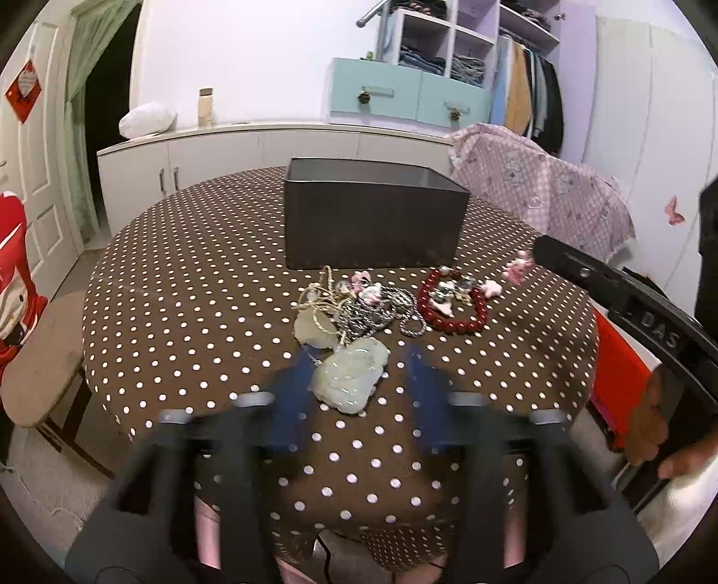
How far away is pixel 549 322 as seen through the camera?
18.3 centimetres

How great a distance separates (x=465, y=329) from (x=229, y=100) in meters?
1.505

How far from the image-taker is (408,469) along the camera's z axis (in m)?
0.092

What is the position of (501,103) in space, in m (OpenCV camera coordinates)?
(0.643, -0.801, 0.969)

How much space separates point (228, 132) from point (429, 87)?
32.90 inches

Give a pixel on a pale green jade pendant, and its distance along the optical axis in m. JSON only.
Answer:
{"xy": [350, 379], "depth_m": 0.118}

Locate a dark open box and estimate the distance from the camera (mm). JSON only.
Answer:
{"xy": [374, 220], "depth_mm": 195}

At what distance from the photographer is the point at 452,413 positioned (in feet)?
0.226

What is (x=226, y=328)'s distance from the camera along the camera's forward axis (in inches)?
5.73

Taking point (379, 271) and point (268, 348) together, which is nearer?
point (268, 348)

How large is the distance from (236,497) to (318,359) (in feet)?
0.322

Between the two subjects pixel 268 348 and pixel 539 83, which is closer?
pixel 268 348

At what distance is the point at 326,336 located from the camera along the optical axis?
14.4cm

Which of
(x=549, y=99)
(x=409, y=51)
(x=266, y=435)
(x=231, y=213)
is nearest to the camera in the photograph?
(x=266, y=435)

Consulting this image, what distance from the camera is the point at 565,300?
0.698 ft

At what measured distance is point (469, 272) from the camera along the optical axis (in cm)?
23.1

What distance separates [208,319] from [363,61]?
1127 millimetres

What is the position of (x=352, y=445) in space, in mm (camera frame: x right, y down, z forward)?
(-4, 70, 101)

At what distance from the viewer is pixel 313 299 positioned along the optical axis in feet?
0.542

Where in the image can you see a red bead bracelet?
(453,300)
